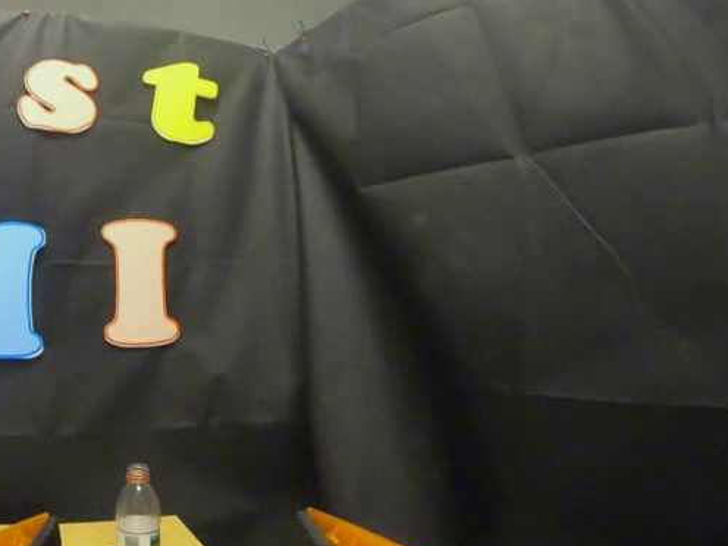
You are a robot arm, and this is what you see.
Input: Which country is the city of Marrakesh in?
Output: Morocco
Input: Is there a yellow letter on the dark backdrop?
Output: Yes, there is a yellow letter on the backdrop.
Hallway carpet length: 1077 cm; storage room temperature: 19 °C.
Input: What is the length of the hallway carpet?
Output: The hallway carpet is 1077 cm long.
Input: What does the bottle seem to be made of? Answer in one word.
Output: Plastic
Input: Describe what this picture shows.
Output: A dark sheet hangs as a backdrop with colorful letters on its left side, and a bottle stands near a yellow surface at the bottom between orange gripper fingers.
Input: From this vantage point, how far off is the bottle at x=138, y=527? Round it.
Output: Roughly 47 cm
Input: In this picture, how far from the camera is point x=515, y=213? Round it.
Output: Roughly 65 cm
